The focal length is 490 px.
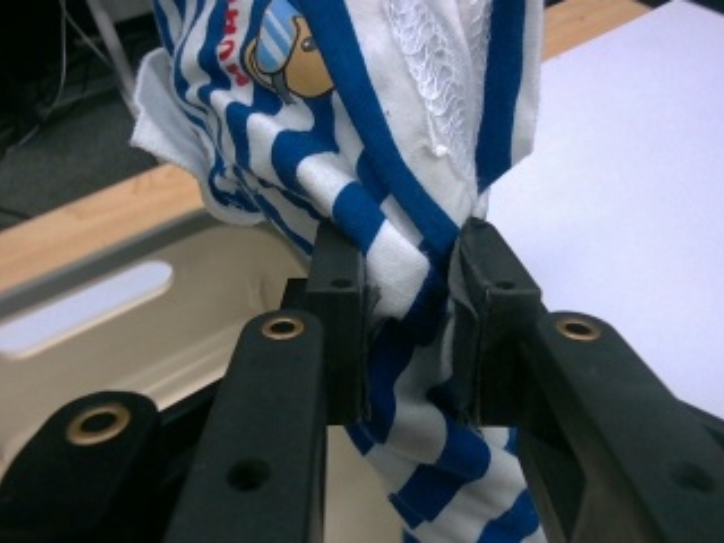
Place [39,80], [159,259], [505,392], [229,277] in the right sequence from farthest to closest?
[39,80] → [229,277] → [159,259] → [505,392]

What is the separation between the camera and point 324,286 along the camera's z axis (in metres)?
0.08

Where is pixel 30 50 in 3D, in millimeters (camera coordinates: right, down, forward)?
(-938, -624, 1391)

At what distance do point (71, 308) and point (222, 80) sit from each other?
6.17 inches

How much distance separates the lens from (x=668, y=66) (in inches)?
18.10

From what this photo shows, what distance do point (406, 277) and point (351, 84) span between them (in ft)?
0.13

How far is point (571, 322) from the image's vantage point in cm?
7.9

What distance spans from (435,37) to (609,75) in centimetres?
43.6

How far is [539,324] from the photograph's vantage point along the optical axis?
0.258ft

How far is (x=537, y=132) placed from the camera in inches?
15.85

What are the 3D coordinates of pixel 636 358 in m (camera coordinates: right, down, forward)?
(0.040, 0.013, 0.070)

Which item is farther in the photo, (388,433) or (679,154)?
(679,154)

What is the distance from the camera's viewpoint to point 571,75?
0.45 metres

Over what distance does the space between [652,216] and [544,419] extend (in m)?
0.32

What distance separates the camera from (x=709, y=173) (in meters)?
0.37

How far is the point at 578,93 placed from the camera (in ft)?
1.42

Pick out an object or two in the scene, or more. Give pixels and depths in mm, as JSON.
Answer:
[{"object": "striped garment", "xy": [365, 136], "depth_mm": 99}]

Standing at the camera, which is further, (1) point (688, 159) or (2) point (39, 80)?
(2) point (39, 80)
